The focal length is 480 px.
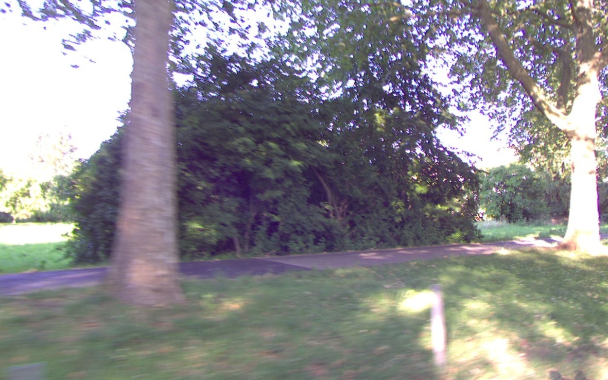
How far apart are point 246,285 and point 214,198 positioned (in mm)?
7036

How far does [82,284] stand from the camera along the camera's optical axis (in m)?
6.45

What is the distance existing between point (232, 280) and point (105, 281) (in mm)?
2500

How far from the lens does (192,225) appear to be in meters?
12.2

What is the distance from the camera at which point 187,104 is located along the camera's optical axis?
528 inches

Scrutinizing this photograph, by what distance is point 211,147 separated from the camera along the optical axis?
13061 mm

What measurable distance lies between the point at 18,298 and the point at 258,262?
18.7 feet

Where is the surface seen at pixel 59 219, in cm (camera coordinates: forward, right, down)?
(1345, -695, 80)

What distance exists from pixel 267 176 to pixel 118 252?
742 cm

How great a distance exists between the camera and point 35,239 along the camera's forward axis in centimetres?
3412

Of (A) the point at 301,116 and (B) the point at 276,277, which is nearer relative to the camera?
(B) the point at 276,277

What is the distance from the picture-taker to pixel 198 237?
12.4 m

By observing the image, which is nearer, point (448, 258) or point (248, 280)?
point (248, 280)

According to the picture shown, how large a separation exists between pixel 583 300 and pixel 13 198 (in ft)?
212

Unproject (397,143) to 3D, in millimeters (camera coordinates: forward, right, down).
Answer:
(22407, 4279, -2050)

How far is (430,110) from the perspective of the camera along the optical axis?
944 inches

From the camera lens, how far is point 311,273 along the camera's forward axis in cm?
903

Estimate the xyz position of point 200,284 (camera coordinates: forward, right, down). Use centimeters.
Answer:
(717, -155, 136)

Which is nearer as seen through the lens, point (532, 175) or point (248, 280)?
point (248, 280)

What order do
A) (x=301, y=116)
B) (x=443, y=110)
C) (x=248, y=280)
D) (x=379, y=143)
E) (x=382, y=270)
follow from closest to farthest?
(x=248, y=280) → (x=382, y=270) → (x=301, y=116) → (x=379, y=143) → (x=443, y=110)

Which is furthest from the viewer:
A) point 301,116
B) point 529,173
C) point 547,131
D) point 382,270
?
point 529,173

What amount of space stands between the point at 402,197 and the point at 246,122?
39.3ft

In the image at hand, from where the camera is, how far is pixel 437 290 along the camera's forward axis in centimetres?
795
